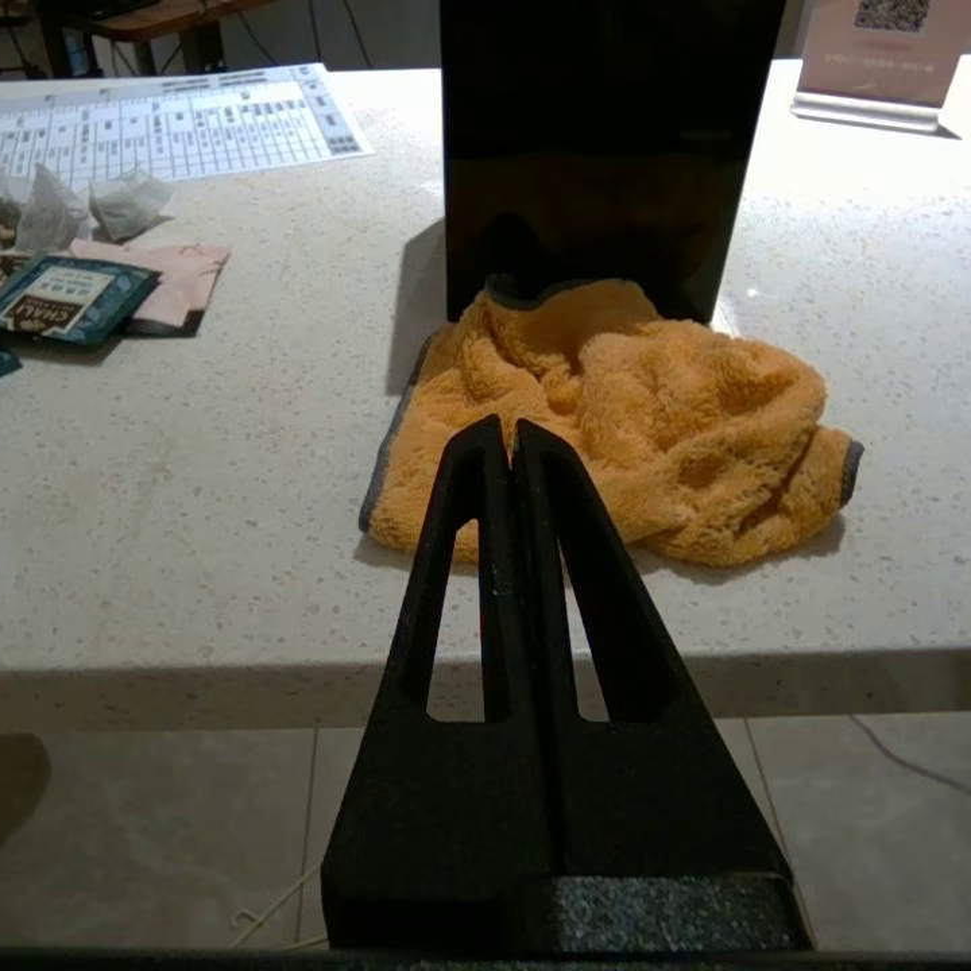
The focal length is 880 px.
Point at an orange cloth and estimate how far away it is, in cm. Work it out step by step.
Position in the image: (680, 402)
Edge pixels: (405, 409), (840, 432)
Size in pixels = √((840 − 405)² + (432 − 409)²) = 436 px
Physical size ≈ 17.3 cm
Depth = focal length × physical size ÷ size in pixels = 880 × 17.3 ÷ 436 = 34.9 cm
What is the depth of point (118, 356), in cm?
42.4
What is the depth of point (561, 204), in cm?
39.7
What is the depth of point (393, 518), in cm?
31.3
